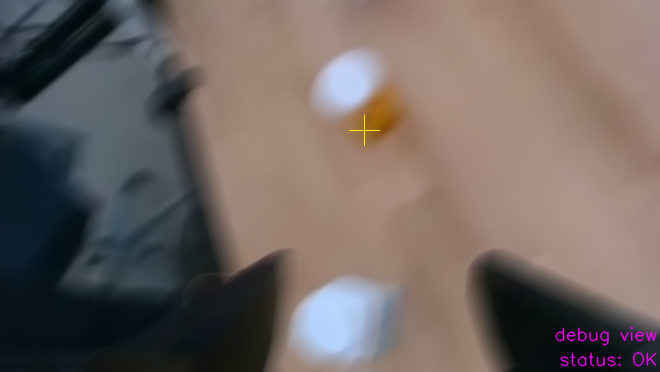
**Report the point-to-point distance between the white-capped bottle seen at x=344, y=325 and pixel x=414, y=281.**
9.1 centimetres

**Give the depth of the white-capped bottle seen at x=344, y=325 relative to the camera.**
22.5 centimetres

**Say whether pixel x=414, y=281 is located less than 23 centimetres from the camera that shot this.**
no

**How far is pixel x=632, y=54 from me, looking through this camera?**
27.1 centimetres

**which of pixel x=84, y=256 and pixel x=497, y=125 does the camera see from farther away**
pixel x=84, y=256

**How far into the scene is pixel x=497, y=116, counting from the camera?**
30.1 centimetres

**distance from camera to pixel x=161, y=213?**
153.2 centimetres

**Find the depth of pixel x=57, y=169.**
108.2 centimetres

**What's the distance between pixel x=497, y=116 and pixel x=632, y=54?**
9.6 centimetres

